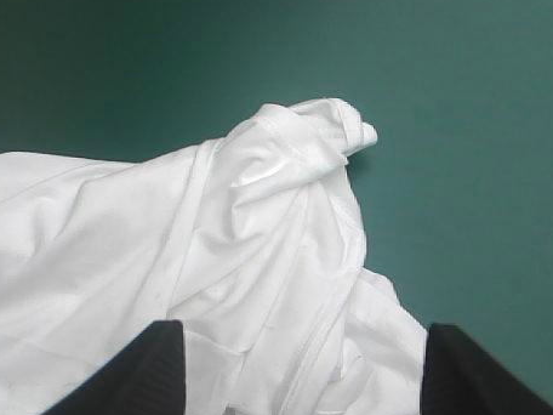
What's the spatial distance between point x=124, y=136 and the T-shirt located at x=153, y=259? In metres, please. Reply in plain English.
Looks like 0.104 m.
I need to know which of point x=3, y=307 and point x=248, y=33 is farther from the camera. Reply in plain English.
Point x=248, y=33 lies farther out.
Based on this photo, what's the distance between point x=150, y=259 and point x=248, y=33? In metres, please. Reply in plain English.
My estimate is 0.186 m.
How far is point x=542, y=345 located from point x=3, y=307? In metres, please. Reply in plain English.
I get 0.344 m.
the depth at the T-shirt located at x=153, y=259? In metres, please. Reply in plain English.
0.382 m, roughly.
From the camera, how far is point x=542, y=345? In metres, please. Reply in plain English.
I'd say 0.377 m.
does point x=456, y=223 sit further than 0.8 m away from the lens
No
